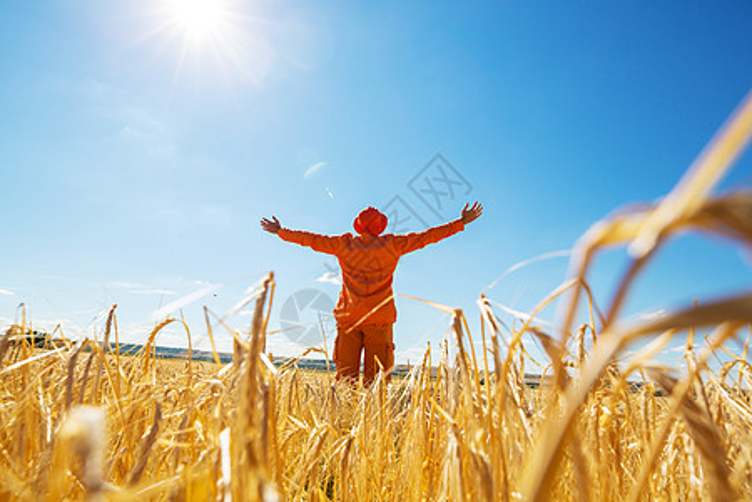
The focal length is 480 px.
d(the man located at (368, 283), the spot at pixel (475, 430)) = 8.8 ft
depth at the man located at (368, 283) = 12.5 ft
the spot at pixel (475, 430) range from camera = 3.8 ft
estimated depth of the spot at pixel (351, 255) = 12.6 ft
